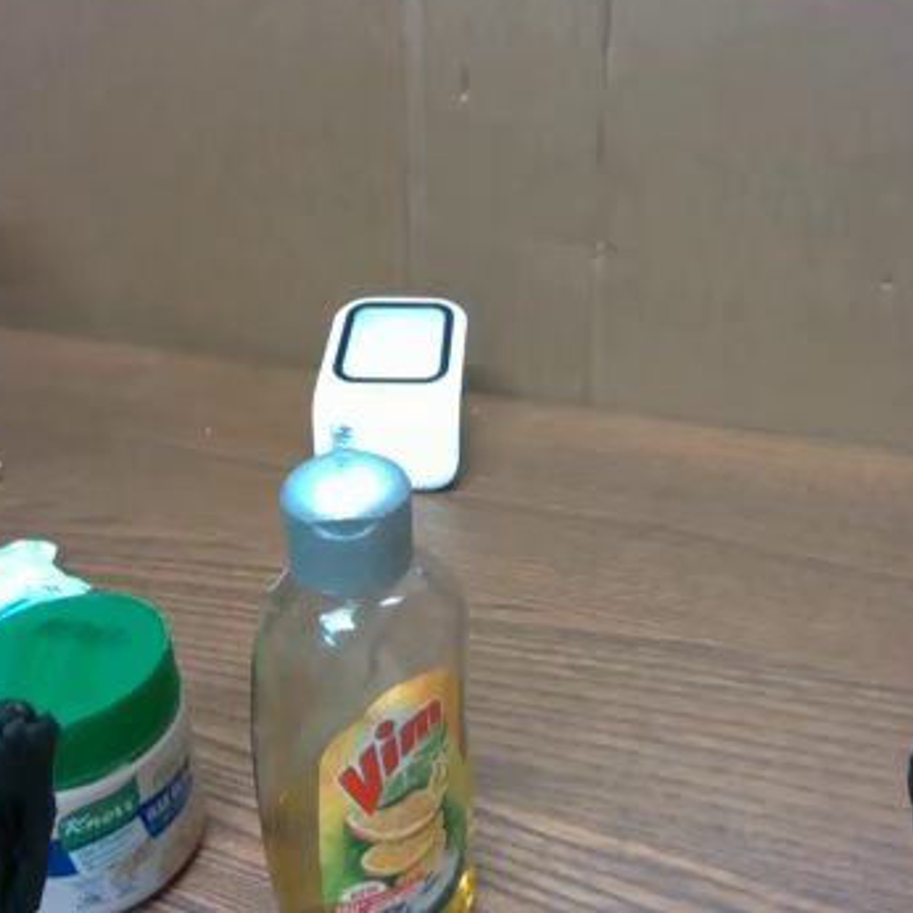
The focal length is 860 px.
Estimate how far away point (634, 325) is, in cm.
62.1
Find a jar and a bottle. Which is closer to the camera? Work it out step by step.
Jar: pixel (75, 658), depth ≈ 26.2 cm
Bottle: pixel (362, 755), depth ≈ 21.2 cm
Depths: 21.2 < 26.2
Closer to the camera: bottle
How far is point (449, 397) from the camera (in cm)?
52.4
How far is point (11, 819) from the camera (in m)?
0.087
